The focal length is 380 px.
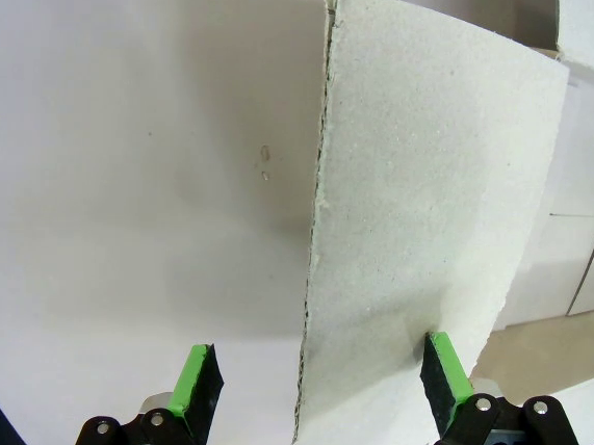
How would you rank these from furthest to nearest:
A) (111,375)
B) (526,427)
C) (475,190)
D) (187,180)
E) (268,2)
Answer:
1. (111,375)
2. (187,180)
3. (268,2)
4. (475,190)
5. (526,427)

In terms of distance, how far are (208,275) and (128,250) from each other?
0.061 metres

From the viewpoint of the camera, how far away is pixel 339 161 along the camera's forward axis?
0.332ft

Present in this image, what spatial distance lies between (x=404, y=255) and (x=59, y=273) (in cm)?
25.5

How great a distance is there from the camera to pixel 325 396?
0.140 meters

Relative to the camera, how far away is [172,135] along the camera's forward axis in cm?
21.8

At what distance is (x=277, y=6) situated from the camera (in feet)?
0.630

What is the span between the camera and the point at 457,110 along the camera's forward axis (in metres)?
0.107

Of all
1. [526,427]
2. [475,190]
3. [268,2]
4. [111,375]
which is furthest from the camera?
[111,375]

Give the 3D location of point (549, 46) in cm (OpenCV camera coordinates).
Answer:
(18.8, -13.2, 21.4)

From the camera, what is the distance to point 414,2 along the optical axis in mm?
198

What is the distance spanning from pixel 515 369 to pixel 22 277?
0.428 meters

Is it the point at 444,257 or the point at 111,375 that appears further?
the point at 111,375

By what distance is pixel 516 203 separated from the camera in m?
0.134

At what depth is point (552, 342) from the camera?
307 millimetres

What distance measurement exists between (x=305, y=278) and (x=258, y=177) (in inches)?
3.35

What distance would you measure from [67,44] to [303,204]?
0.611 feet

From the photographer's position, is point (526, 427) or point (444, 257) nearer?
point (526, 427)

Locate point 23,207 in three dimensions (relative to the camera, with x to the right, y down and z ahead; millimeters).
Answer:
(-197, -13, 222)

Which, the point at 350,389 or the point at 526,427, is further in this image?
the point at 350,389

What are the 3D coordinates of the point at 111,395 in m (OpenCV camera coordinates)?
(-0.183, 0.171, 0.315)

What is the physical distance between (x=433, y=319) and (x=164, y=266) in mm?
190

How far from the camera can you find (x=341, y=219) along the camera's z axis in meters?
0.109
